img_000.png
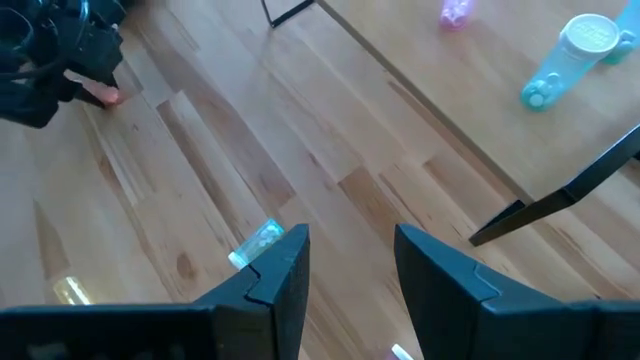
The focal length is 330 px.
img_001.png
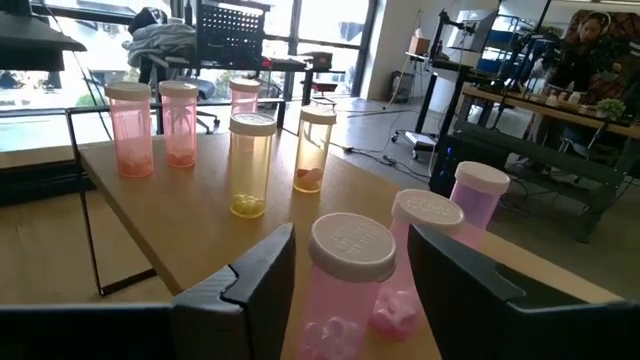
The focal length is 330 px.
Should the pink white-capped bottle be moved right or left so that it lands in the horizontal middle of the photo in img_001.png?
left
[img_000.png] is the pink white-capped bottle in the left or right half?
right
